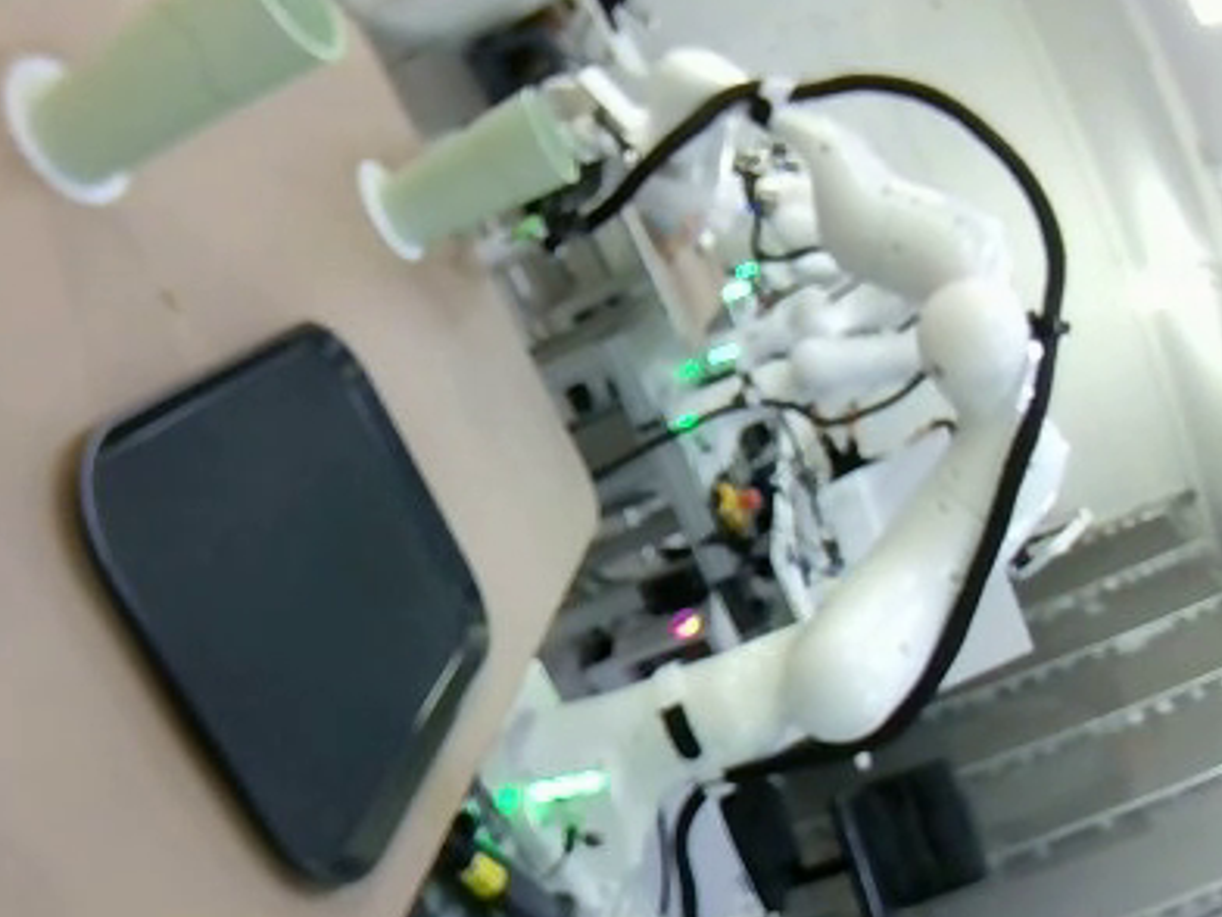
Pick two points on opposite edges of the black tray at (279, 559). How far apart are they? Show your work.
True span ≈ 26.3 cm
Edges: (186, 388), (410, 799)
Span in the image = √((410 − 186)² + (799 − 388)²) = 468 px
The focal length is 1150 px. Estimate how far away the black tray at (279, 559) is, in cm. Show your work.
Depth = focal length × true span ÷ span in the image = 1150 × 26.3 ÷ 468 = 64.6 cm
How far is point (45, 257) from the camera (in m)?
0.527
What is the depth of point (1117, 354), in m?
4.337
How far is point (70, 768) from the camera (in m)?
0.438
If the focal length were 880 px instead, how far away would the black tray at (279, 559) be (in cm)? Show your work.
Depth = focal length × true span ÷ span in the image = 880 × 26.3 ÷ 468 = 49.5 cm
